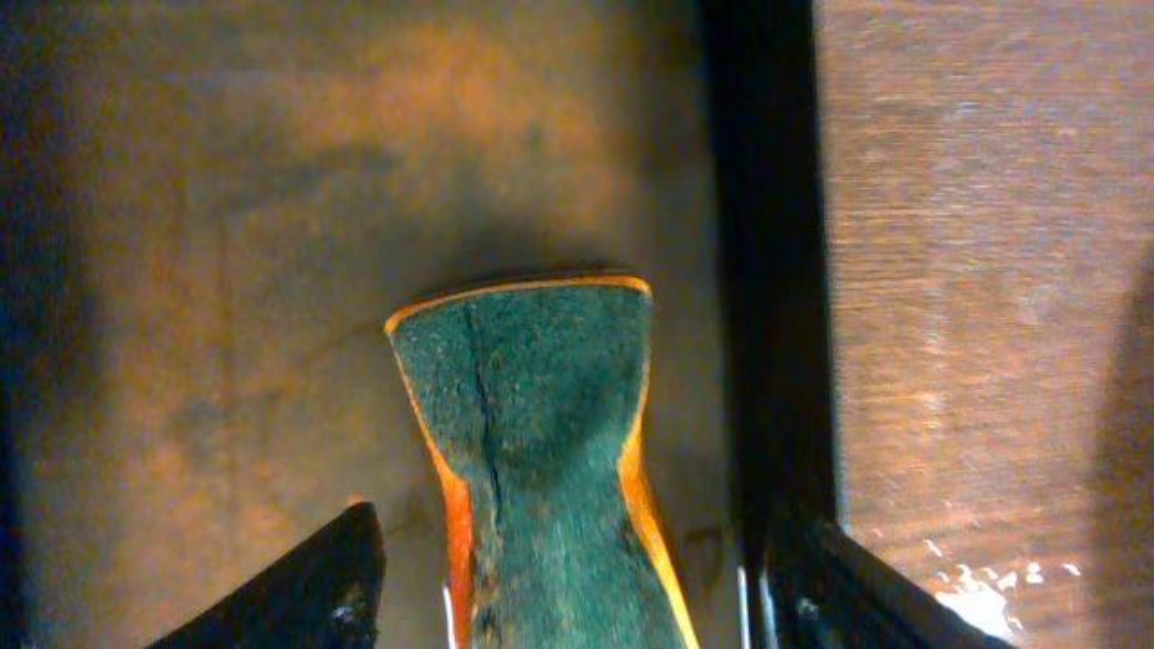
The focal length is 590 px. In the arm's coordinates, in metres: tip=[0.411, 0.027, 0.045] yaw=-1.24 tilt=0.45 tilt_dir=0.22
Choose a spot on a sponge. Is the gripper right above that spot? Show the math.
Sponge: pixel (523, 354)
Spot straight below the gripper: (566, 490)
Gap right in the image ≈ -0.008 m
Gap up in the image ≈ 0.028 m
Image right, in the arm's axes = (cos(yaw), sin(yaw)) = (cos(-1.24), sin(-1.24)) = (0.325, -0.946)
Image up, in the arm's axes = (-sin(yaw), cos(yaw)) = (0.946, 0.325)
Move = gap right × image right + gap up × image up = -0.008 × (0.325, -0.946) + 0.028 × (0.946, 0.325) = (0.024, 0.017) m
Goal = tip + move = (0.411, 0.027) + (0.024, 0.017) = (0.435, 0.044) m
Distance to move = √(0.024² + 0.017²) = 0.029 m
Lined up (within 0.02 m)? 0.029 ≥ 0.02, so no
